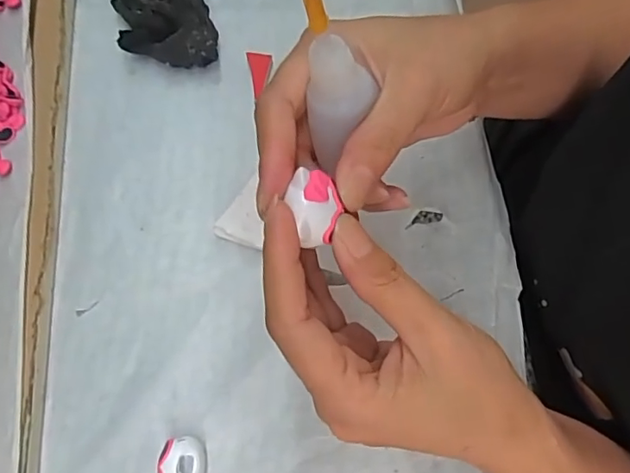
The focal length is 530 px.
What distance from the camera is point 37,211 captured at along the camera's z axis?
0.300m

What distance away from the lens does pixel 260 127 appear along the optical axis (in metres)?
0.185

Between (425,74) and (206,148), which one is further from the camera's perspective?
(206,148)

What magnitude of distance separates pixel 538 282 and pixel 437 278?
0.189ft

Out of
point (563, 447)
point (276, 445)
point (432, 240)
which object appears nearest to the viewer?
point (563, 447)

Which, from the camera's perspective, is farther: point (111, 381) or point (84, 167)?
point (84, 167)

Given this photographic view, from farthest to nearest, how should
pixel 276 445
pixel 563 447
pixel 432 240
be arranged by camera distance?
pixel 432 240
pixel 276 445
pixel 563 447

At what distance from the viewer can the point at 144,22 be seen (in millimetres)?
337

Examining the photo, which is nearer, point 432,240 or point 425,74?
point 425,74

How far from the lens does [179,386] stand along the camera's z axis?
282mm

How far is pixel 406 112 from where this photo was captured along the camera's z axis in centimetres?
19.0

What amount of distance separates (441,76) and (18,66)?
10.47 inches

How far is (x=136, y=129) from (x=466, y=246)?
209 millimetres

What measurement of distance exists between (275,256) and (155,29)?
0.743ft

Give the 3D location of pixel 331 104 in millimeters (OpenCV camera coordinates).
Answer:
(6, -45, 182)

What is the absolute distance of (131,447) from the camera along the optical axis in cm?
27.6

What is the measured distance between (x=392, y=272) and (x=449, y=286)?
0.406 ft

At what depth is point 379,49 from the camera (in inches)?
7.81

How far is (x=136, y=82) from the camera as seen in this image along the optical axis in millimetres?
339

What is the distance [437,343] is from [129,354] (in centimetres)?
18.2

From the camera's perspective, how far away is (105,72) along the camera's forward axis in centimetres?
34.2

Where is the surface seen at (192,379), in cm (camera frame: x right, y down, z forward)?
(-6.4, 7.5, 28.3)

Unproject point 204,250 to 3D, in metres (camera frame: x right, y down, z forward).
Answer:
(-0.062, 0.008, 0.307)
